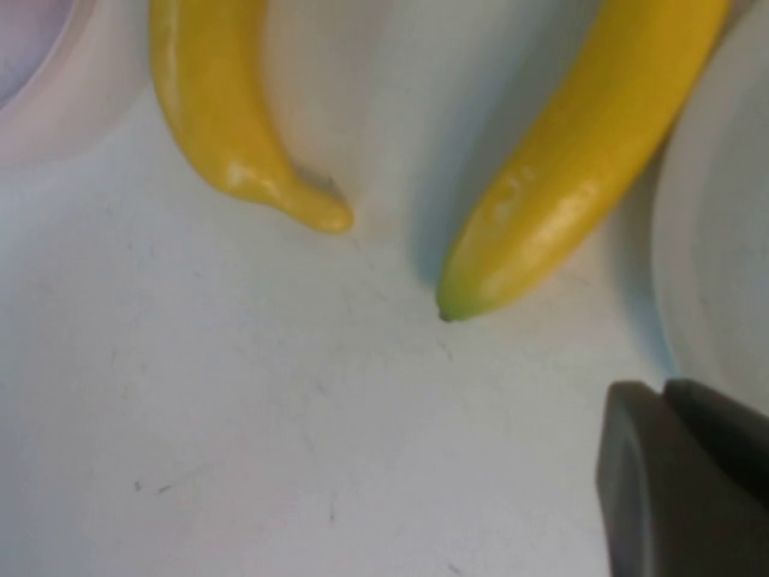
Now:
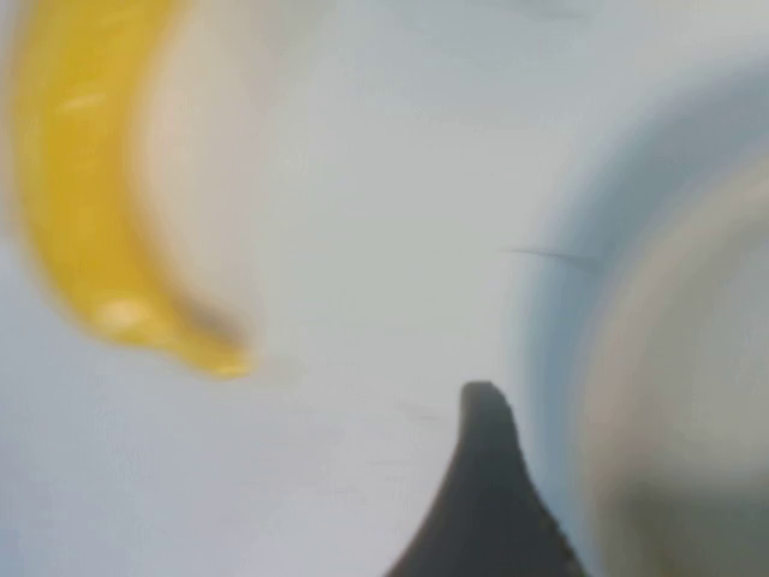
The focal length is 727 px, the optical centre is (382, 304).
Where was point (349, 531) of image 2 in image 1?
[462, 388]
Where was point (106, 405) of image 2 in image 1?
[225, 276]
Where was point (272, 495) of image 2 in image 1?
[386, 356]
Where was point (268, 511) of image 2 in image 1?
[382, 372]
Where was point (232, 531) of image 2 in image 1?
[345, 395]
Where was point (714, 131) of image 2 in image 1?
out of view
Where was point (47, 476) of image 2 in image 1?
[160, 351]
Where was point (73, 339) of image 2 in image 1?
[197, 212]
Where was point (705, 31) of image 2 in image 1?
out of view
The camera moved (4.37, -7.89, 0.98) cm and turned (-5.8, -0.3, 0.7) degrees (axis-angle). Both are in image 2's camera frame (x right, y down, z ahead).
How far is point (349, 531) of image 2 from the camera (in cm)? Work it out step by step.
Same point in image 1: (462, 388)
Lens distortion: small
Without the rotation = (462, 388) rotated by (5.8, 0.3, -0.7) degrees = (466, 313)
Disparity in y = 313 - 531 = -218 px
Pixels from centre = 313 - 304 = 9 px
Depth = (focal length · move down - pixels from centre · move ahead) / disparity = (727 · (-7.89) - 9 · 0.98) / (-218) = (-5736.03 - 8.82) / (-218) = -5744.85 / (-218) = 26.4 cm
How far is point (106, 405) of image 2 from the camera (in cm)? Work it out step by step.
Same point in image 1: (225, 276)
Lens distortion: small
Without the rotation = (225, 276) rotated by (5.8, 0.3, -0.7) degrees = (227, 204)
Disparity in y = 204 - 405 = -201 px
Pixels from centre = 204 - 304 = -100 px
Depth = (focal length · move down - pixels from centre · move ahead) / disparity = (727 · (-7.89) - (-100) · 0.98) / (-201) = (-5736.03 - (-98)) / (-201) = -5638.03 / (-201) = 28.0 cm
